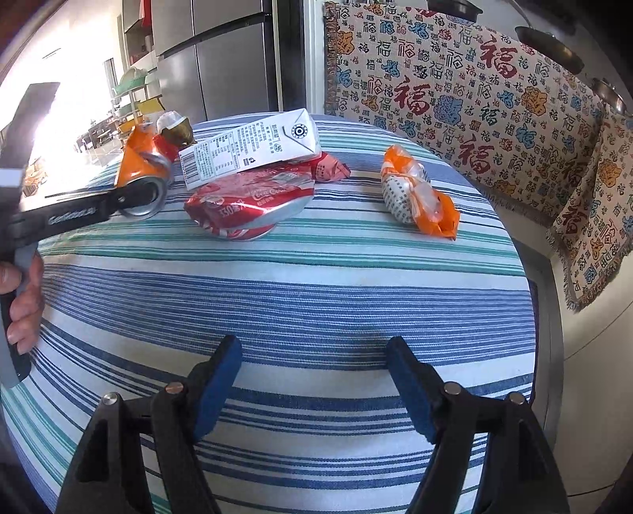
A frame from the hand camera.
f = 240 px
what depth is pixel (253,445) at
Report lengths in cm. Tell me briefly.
Looks like 8.8cm.

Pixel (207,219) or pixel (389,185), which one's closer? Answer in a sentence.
That's pixel (207,219).

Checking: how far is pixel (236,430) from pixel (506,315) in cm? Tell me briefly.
Roughly 18.2cm in a straight line.

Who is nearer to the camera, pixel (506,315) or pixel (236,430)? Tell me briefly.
Pixel (236,430), it seems.

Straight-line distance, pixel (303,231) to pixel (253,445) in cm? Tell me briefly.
Around 14.1cm.

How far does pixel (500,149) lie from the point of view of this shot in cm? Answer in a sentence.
Pixel (500,149) sits about 51.2cm away.

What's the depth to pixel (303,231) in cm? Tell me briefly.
Maybe 17.6cm.

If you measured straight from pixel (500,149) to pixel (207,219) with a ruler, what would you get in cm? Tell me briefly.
~83.6cm

